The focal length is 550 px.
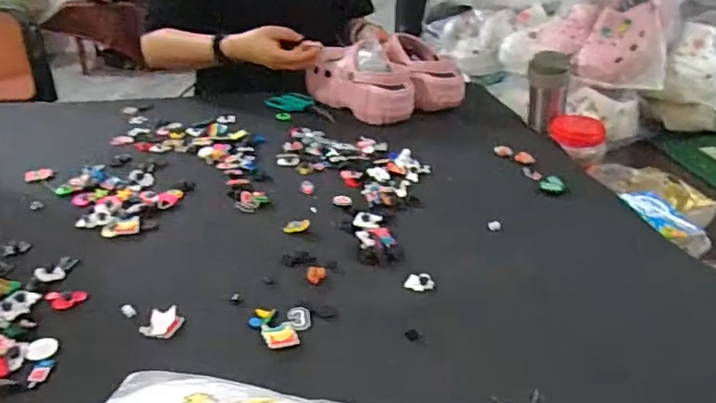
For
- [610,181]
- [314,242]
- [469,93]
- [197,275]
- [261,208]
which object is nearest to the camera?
[197,275]

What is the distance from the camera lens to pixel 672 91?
3.764 feet

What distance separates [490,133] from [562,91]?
15.0 cm

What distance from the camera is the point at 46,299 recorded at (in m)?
0.547

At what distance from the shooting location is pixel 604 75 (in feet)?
3.686

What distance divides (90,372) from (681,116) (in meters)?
1.199

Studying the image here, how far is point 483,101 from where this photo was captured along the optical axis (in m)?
1.071

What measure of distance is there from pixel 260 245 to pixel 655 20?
961 mm

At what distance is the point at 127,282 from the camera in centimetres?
56.9

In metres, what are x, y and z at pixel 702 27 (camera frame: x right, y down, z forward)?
(0.730, -0.369, 1.156)

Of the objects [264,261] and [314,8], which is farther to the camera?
[314,8]

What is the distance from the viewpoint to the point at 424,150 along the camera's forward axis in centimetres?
87.3

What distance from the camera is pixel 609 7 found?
1.166 meters

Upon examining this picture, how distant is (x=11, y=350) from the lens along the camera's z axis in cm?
48.1

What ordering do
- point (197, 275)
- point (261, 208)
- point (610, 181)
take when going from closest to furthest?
point (197, 275), point (261, 208), point (610, 181)

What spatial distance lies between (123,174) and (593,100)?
920 millimetres

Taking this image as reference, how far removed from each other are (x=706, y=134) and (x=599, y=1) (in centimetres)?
36.6

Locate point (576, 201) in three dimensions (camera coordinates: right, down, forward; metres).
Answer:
(0.302, 0.001, 0.753)

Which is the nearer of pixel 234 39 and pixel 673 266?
pixel 673 266

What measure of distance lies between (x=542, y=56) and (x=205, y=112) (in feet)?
1.953

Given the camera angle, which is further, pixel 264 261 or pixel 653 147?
pixel 653 147

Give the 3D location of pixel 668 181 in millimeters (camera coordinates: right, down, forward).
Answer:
(505, -32, 889)

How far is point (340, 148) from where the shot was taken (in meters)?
0.851
